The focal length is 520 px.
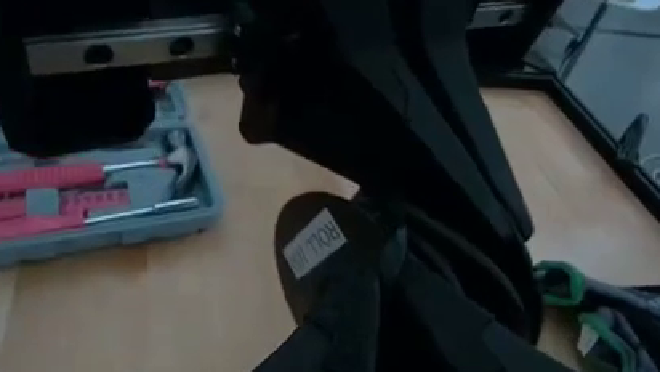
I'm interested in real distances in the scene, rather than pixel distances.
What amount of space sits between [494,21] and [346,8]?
0.078 meters

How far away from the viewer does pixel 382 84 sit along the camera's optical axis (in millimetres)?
128

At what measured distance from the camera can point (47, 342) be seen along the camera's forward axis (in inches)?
13.20

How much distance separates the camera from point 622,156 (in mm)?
622

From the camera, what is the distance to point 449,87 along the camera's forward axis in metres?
0.137

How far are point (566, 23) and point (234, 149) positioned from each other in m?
3.203

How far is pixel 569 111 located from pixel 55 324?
65.1cm

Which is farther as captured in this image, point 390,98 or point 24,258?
point 24,258

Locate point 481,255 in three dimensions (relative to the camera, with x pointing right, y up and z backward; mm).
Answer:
(37, -17, -126)

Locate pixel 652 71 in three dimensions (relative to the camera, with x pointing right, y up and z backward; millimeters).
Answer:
(1940, 689, -3089)

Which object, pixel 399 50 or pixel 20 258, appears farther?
pixel 20 258

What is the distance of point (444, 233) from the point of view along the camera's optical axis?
0.422 feet

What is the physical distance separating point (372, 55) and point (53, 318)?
317mm

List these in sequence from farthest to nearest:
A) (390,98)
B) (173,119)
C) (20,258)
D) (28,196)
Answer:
(173,119) > (28,196) > (20,258) > (390,98)

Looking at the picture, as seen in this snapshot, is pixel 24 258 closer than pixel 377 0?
No

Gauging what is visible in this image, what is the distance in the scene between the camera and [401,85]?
0.130m

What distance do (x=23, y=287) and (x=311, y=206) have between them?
0.305m

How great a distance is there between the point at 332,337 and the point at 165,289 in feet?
1.120

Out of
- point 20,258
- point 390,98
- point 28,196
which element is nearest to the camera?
point 390,98

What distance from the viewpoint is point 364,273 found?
0.301 ft

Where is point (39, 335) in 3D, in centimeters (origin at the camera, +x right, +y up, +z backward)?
(-18.9, -9.7, -33.7)

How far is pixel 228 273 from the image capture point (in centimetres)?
40.4

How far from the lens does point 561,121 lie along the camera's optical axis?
2.263 ft
